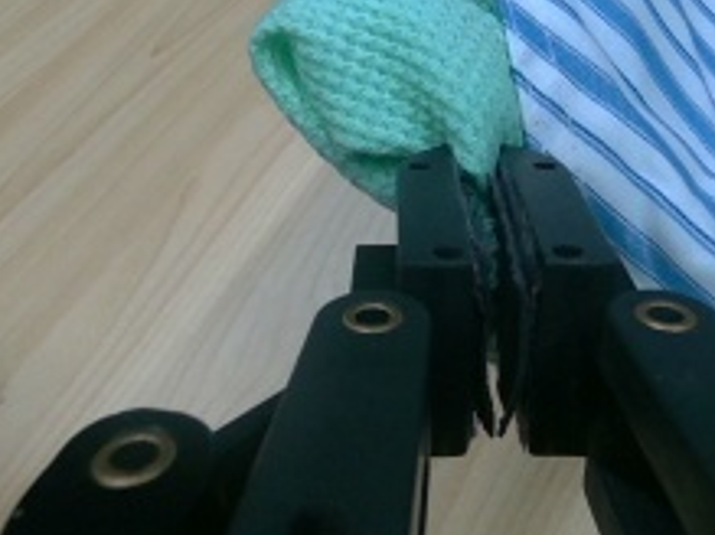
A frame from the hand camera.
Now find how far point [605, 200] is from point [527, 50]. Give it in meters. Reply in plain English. Straight line: 0.026 metres.
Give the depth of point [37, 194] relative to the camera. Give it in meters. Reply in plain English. Roughly 0.297 metres.
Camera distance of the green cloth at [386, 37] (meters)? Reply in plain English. 0.101 metres from the camera.
